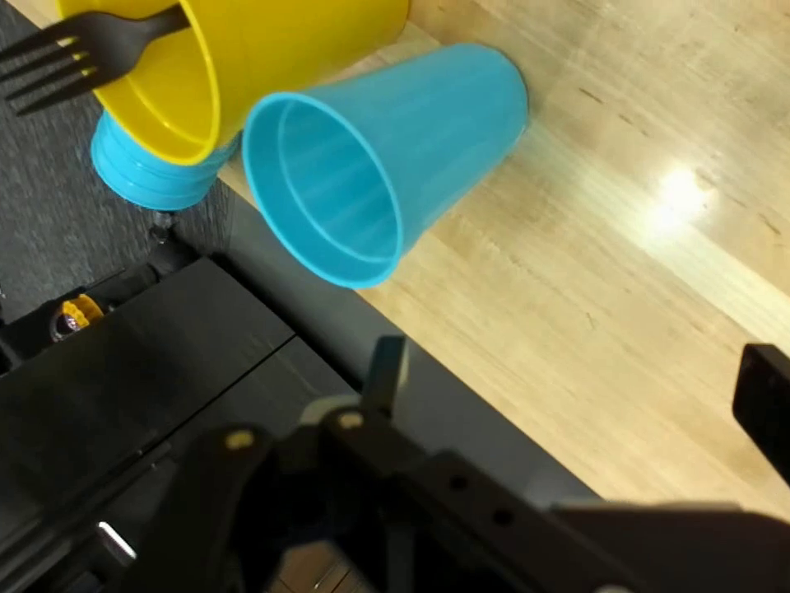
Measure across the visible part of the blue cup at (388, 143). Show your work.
Actual span ≈ 6.3 cm
Edge pixels: (369, 72), (416, 241)
Span in pixels = √((416 - 369)² + (241 - 72)²) = 175 px
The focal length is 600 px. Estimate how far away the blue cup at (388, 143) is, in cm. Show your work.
Depth = focal length × actual span / span in pixels = 600 × 6.3 / 175 = 21.6 cm
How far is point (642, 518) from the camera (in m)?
0.092
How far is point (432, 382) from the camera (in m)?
2.047
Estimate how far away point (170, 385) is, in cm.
202.0
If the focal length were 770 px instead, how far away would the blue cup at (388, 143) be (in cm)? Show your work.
Depth = focal length × actual span / span in pixels = 770 × 6.3 / 175 = 27.7 cm
